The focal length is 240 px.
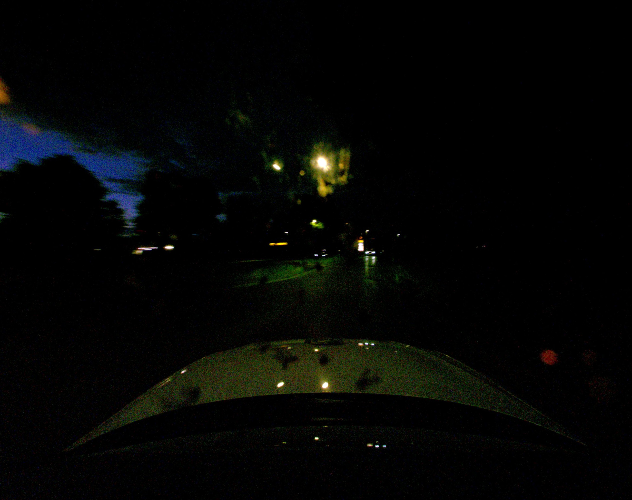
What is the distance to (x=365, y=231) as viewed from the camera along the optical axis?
3051 inches

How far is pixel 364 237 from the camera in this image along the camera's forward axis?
76.6 meters

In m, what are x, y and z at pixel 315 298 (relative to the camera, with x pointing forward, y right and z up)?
(6.99, -0.16, -1.47)

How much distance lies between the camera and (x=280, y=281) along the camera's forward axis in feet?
34.1

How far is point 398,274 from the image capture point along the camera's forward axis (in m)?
10.4

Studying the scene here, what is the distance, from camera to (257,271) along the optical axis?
36.4 feet

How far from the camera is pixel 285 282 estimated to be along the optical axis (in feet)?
33.6

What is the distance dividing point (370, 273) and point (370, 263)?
9.26 metres

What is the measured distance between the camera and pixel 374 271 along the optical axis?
1547cm

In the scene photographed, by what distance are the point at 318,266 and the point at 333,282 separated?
780cm

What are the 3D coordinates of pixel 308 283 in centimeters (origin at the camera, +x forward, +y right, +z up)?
(988, -50, -145)

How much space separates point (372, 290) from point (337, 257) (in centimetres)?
1751

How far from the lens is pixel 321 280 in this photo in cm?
1116

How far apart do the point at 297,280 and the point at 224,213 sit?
3484 cm

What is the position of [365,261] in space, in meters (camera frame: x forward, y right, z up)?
(26.68, 5.13, -1.38)

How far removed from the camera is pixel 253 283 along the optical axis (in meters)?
9.65

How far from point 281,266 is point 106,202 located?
25.5 meters
